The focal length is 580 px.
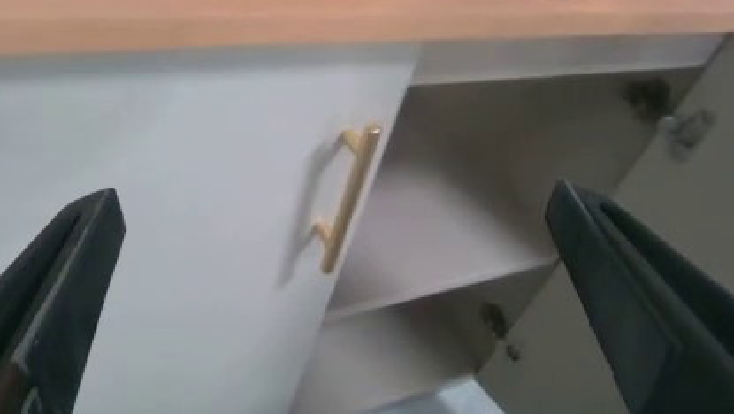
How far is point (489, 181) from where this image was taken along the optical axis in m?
0.882

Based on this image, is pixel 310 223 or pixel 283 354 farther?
pixel 283 354

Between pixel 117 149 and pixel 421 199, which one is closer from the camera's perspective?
pixel 117 149

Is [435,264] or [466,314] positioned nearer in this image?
[435,264]

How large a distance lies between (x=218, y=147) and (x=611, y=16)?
0.274 metres

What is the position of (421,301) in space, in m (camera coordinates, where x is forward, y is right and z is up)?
(1.029, 0.093, -0.166)

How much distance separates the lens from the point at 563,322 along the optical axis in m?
0.806

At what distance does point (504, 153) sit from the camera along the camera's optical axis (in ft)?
2.822

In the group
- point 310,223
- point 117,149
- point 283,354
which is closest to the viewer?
point 117,149

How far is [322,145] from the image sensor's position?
0.392m

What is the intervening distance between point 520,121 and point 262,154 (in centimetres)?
53.6

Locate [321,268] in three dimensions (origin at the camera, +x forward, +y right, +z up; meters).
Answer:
(0.460, -0.038, -0.049)

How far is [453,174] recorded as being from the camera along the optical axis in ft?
2.874

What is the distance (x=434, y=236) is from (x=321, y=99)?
432mm

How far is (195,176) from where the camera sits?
349 millimetres

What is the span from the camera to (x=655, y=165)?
0.664 meters

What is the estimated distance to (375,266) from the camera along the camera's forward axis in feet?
2.271

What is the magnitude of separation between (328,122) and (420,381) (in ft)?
2.171

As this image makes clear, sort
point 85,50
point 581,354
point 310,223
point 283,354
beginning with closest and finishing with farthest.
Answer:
1. point 85,50
2. point 310,223
3. point 283,354
4. point 581,354

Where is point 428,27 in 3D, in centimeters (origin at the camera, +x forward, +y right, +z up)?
(33.3, 3.3, 10.1)

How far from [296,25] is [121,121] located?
104 mm

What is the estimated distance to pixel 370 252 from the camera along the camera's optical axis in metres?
0.705

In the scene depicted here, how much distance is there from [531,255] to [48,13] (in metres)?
0.680
